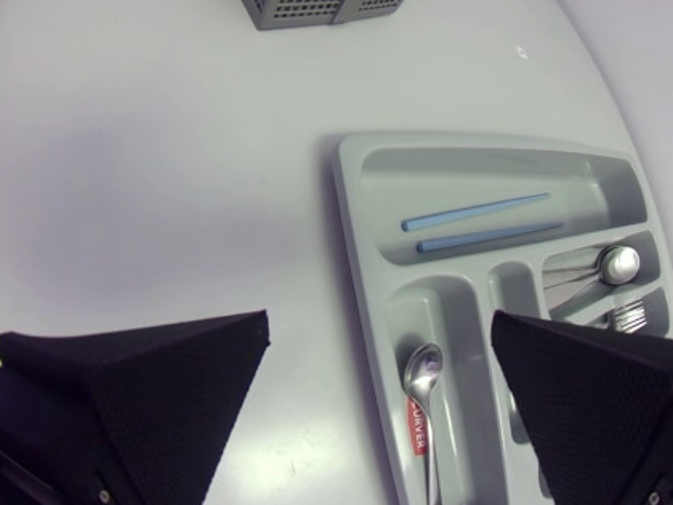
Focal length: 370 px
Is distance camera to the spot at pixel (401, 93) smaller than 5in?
No
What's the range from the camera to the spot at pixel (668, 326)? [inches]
Approx. 10.6in
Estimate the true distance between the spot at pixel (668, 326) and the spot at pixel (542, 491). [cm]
Approx. 25.0cm
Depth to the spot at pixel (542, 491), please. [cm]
Approx. 18.7cm
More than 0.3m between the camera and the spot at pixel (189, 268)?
No
